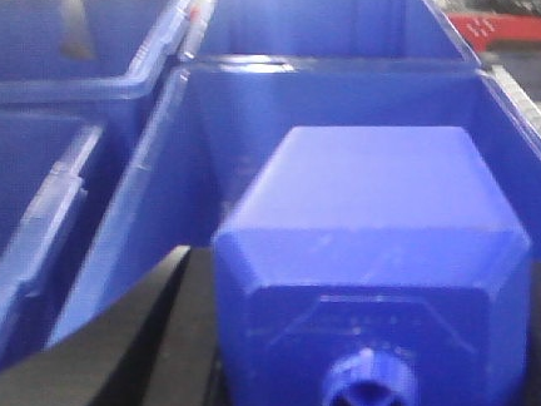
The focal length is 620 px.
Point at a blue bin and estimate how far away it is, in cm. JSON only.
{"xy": [274, 16], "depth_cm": 108.1}
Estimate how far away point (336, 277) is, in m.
0.078
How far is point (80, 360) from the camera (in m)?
0.077
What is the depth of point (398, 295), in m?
0.077
